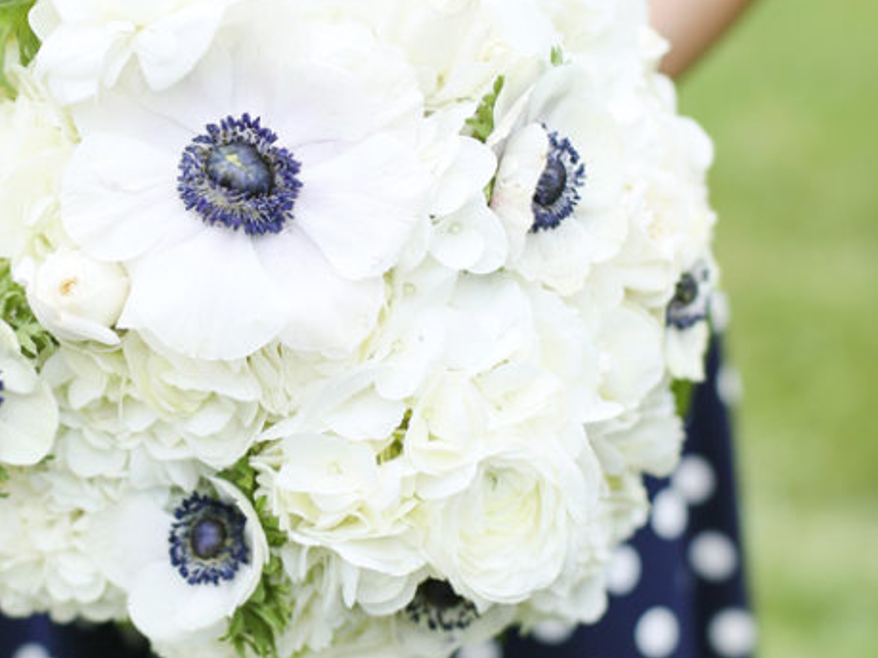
Give the depth of the white anemone flower located at column 253, row 188 relative to the camera.
A) 1453 millimeters B) 757 millimeters
B

Give the depth of the anemone dark blue center located at column 240, row 176 relative to the camera.
A) 756 millimeters B) 1170 millimeters
A

what is distance of the bridal bouquet located at column 243, row 230 to the camera
A) 3470 millimeters B) 757 millimeters C) 1621 millimeters
B

What's the depth to point column 188, row 492?
A) 802 millimeters B) 1355 millimeters
A

Tell me the distance from the viewpoint to point column 486, row 18.
A) 1464 millimeters B) 785 millimeters
B

How far does the camera sit from point column 324, row 578?
A) 1728 millimeters B) 801 millimeters C) 3725 millimeters D) 372 millimeters
B

